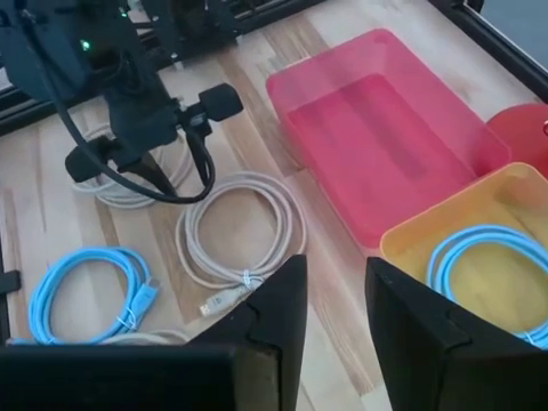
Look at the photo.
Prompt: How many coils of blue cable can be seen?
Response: Two

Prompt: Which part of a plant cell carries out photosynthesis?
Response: The chloroplast

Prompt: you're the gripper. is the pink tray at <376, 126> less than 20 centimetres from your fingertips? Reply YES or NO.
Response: NO

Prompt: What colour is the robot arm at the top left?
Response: Black

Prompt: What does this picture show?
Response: A robot's workspace seen from above a gripper, with coiled cables and colourful plastic trays on a wooden surface and another black robot arm nearby.

